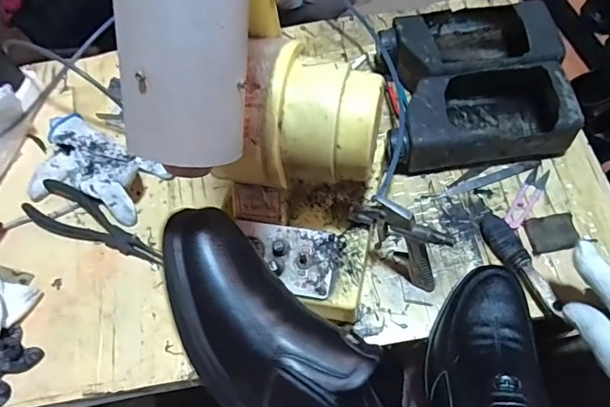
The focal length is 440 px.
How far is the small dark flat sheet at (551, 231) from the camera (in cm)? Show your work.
Opposite edges: (527, 238), (575, 228)
Actual span across the line of sight ≈ 5.7 cm
Apparent span = √((575 - 527)² + (238 - 228)²) = 49 px
Distance = focal length × actual span / apparent span = 440 × 5.7 / 49 = 51.2 cm
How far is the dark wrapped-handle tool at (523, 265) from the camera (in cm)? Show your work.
Opposite edges: (483, 213), (555, 315)
Actual span across the line of sight ≈ 14.0 cm
Apparent span = √((555 - 483)² + (315 - 213)²) = 125 px
Distance = focal length × actual span / apparent span = 440 × 14.0 / 125 = 49.3 cm
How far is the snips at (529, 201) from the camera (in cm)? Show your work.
Opposite edges: (547, 170), (513, 229)
Actual span across the line of sight ≈ 8.1 cm
Apparent span = √((547 - 513)² + (229 - 170)²) = 68 px
Distance = focal length × actual span / apparent span = 440 × 8.1 / 68 = 52.4 cm
